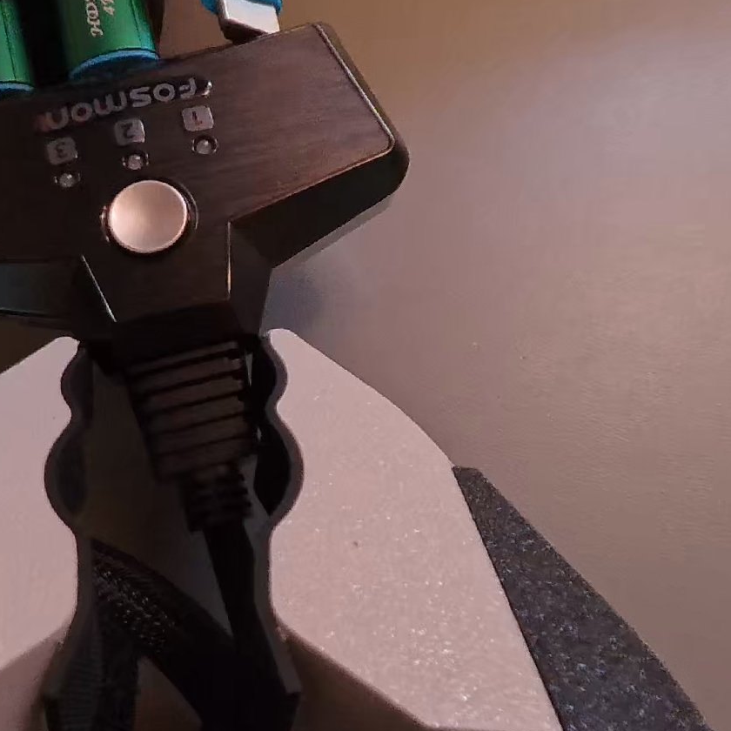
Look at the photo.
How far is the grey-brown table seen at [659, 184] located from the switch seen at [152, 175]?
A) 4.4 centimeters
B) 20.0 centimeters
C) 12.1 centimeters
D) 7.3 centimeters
C) 12.1 centimeters
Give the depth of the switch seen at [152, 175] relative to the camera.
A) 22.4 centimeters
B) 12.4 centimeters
B) 12.4 centimeters
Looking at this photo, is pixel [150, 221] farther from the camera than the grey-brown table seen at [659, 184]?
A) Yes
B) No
B) No
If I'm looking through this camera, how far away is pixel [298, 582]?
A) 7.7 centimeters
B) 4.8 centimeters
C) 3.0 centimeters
A) 7.7 centimeters
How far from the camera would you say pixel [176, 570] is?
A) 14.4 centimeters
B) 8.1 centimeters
A) 14.4 centimeters
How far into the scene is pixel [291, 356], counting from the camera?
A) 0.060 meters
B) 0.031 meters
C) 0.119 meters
C) 0.119 meters
